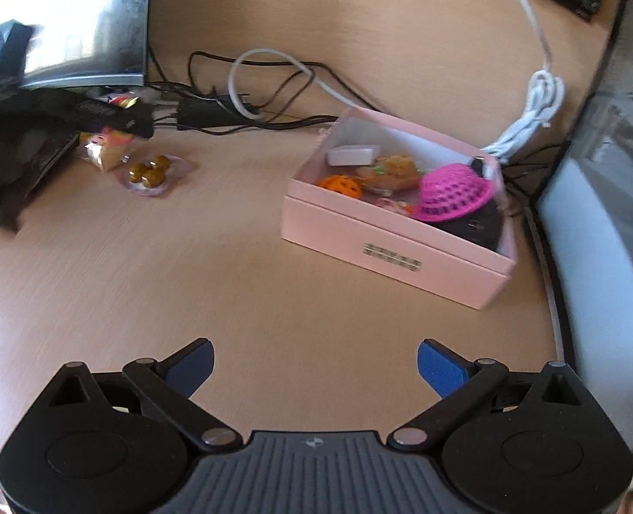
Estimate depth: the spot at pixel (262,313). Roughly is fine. 0.25m
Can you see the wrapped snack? Yes
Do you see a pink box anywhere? Yes
